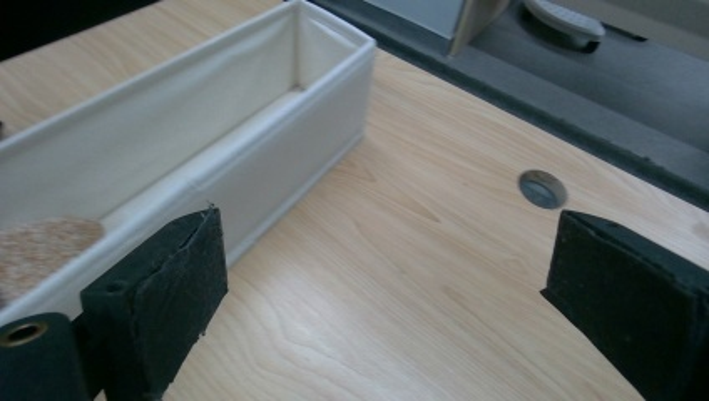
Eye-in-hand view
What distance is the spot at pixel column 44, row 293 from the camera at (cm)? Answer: approximately 16.4 cm
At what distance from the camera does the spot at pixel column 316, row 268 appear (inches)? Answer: approximately 11.5 in
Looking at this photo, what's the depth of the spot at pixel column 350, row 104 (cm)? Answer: approximately 31.2 cm
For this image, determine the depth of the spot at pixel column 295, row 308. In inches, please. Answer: approximately 10.7 in
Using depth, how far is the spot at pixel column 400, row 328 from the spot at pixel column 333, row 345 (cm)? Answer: approximately 5.1 cm
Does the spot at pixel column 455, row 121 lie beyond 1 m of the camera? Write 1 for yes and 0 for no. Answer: 0
